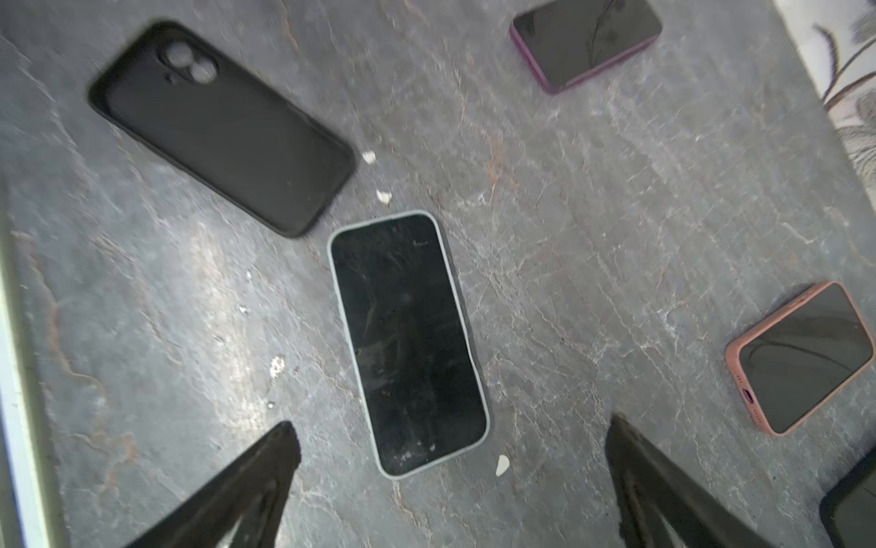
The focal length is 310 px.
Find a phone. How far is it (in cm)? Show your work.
Position in the image: (421, 389)
Edges: (352, 357), (466, 329)
Span in pixels = √((466 - 352)² + (357 - 329)²) = 117 px
Physical span ≈ 7.5 cm
Depth = focal length · physical span / span in pixels = 310 · 7.5 / 117 = 19.9 cm
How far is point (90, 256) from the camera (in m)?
0.179
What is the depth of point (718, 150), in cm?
29.9
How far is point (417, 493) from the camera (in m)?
0.195
